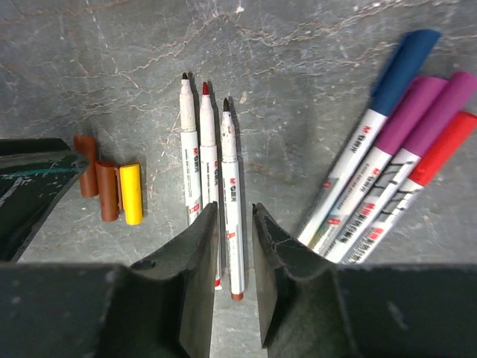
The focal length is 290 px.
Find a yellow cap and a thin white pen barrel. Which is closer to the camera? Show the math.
Yellow cap: pixel (130, 173), depth ≈ 18.4 cm
Thin white pen barrel: pixel (371, 123), depth ≈ 14.8 cm
Depths: 14.8 < 18.4
Answer: thin white pen barrel
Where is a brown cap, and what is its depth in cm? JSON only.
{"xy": [85, 145], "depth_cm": 18.1}
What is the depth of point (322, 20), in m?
0.146
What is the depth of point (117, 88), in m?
0.177
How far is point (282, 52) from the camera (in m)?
0.154
